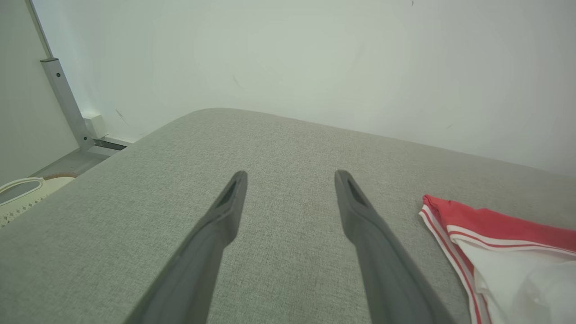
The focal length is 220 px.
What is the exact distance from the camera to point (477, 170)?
1.115 ft

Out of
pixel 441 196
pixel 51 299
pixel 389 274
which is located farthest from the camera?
pixel 441 196

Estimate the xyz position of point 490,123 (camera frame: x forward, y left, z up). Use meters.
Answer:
(0.521, -0.502, 0.118)

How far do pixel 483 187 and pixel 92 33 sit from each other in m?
1.055

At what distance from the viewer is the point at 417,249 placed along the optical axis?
0.679ft

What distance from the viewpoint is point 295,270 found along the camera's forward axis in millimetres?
185

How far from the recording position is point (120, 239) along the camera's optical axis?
196 millimetres

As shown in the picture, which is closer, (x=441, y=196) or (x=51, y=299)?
(x=51, y=299)

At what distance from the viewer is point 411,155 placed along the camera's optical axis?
360 millimetres

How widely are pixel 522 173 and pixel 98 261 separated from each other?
0.594m

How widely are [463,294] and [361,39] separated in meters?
0.524

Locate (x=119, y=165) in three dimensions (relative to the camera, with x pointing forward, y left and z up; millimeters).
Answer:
(291, 231, 7)

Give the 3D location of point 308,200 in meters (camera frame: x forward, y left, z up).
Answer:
(0.247, -0.024, -0.033)

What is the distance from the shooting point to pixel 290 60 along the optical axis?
1.833 feet

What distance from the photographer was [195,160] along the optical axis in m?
0.300

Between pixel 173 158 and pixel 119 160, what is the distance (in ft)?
0.257

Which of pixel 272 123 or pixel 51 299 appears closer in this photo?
pixel 51 299

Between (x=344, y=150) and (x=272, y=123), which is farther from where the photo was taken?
(x=272, y=123)

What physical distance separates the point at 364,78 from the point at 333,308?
52.8 centimetres

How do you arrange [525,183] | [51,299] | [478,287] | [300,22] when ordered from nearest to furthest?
[51,299], [478,287], [525,183], [300,22]

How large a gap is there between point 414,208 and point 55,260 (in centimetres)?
35.6

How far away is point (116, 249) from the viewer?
0.187 m

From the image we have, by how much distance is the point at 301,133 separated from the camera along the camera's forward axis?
396 millimetres
